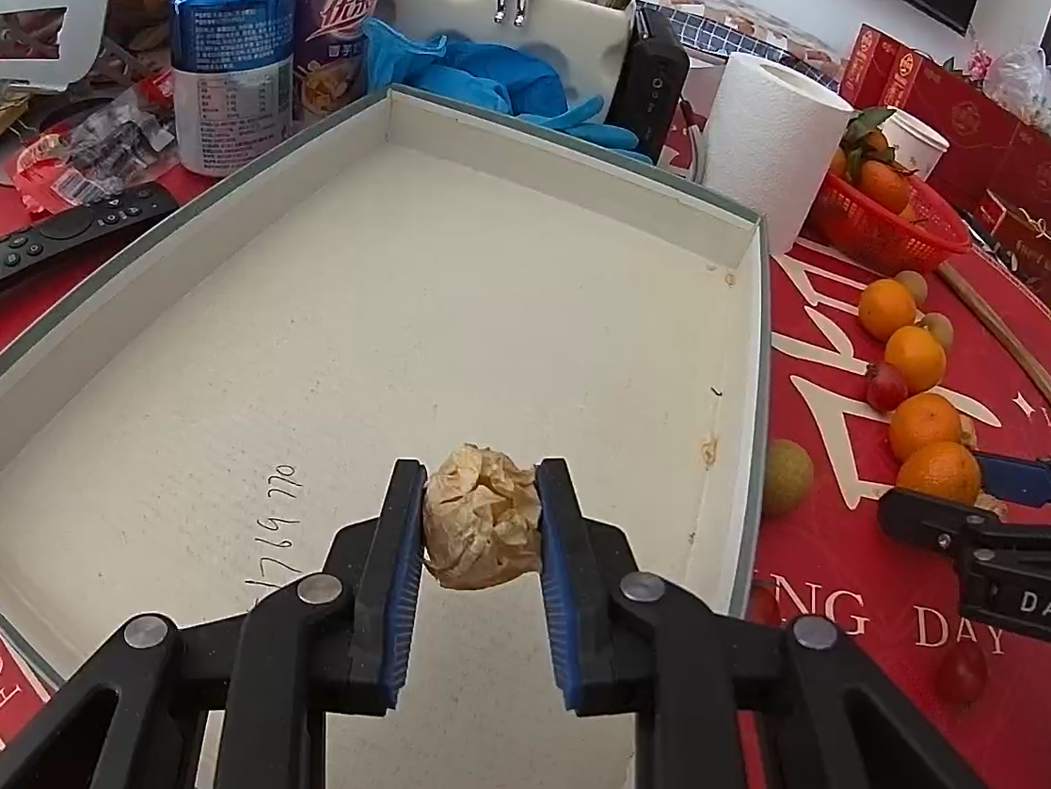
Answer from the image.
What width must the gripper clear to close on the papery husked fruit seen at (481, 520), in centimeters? 2.1 centimeters
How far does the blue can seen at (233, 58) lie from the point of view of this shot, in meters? 0.226 meters
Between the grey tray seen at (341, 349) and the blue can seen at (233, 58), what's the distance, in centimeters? 14.9 centimeters
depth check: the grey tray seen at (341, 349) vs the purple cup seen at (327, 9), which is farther the purple cup
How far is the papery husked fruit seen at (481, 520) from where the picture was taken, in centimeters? 9.6 centimeters
